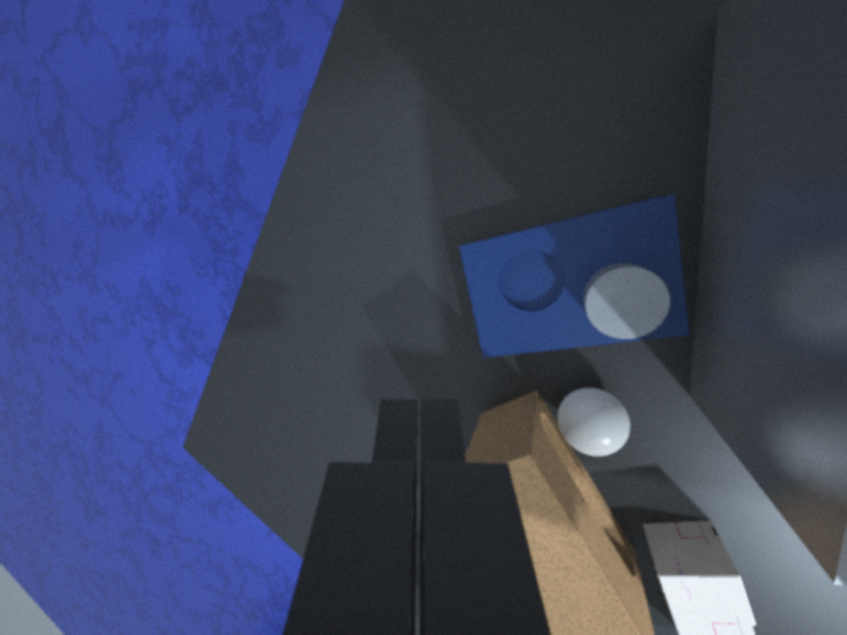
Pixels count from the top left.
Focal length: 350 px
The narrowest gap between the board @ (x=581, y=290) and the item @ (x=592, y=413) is 27 mm.
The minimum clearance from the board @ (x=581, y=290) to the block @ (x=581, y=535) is 33 mm.
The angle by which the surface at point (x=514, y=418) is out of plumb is 0 deg.
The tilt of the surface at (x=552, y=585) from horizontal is 0 deg.
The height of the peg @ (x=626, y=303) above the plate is 19 mm.
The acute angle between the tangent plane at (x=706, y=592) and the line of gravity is 90 deg.
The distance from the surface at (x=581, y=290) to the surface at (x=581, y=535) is 131 mm.
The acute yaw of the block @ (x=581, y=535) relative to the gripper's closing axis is 55 deg.
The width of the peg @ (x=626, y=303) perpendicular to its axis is 38 mm.
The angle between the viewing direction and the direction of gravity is 25 deg.
